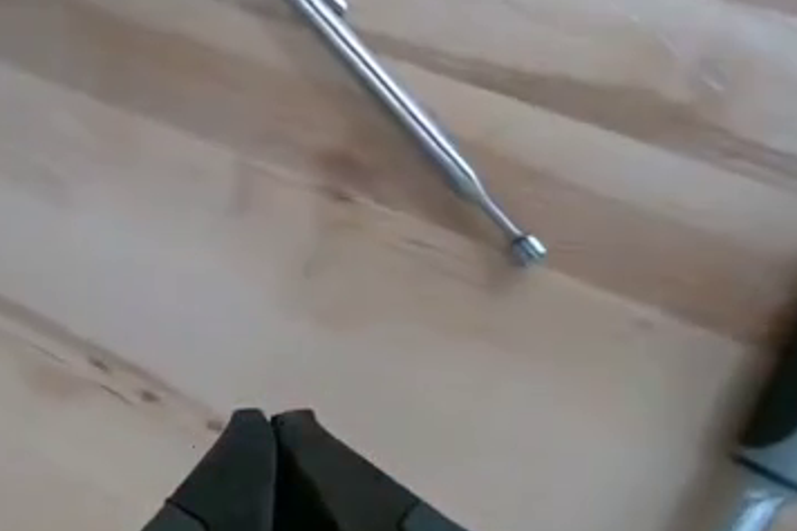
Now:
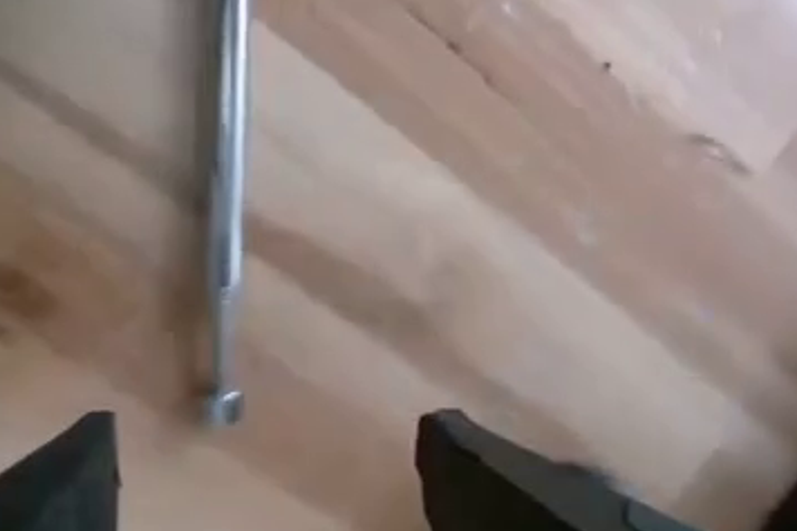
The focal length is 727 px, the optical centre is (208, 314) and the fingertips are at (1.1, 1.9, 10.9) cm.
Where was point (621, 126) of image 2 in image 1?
out of view
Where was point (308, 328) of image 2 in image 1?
[592, 152]
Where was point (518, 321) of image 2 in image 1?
out of view
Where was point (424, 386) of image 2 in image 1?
[713, 175]
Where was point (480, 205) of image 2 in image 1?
[730, 6]
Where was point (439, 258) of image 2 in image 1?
[698, 59]
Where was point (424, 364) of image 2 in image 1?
[708, 155]
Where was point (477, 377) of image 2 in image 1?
[769, 155]
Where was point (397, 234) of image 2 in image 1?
[650, 51]
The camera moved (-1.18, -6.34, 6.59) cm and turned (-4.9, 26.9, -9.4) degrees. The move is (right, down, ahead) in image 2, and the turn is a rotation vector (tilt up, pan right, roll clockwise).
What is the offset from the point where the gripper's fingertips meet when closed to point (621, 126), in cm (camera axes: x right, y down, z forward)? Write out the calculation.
In image 1: out of view, so can't triangulate
Depth by eye ≈ 18.1 cm
Right of the camera = (x - centre x) × depth / focal length = (621 - 208) × 18.1 / 727 = 10.3 cm
Down from the camera = (y - centre y) × depth / focal length = (126 - 314) × 18.1 / 727 = -4.7 cm
Offset = (right, down, depth) - fingertips = (10.3, -4.7, 18.1) - (1.1, 1.9, 10.9) = (9.2, -6.6, 7.2) cm
If I closed now, would that point be between the fingertips? no
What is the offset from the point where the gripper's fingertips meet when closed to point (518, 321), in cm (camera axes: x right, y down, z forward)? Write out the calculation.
In image 1: out of view, so can't triangulate
Depth by eye ≈ 18.5 cm
Right of the camera = (x - centre x) × depth / focal length = (518 - 208) × 18.5 / 727 = 7.9 cm
Down from the camera = (y - centre y) × depth / focal length = (321 - 314) × 18.5 / 727 = 0.2 cm
Offset = (right, down, depth) - fingertips = (7.9, 0.2, 18.5) - (1.1, 1.9, 10.9) = (6.8, -1.7, 7.6) cm
If I closed now, would that point be between the fingertips? no
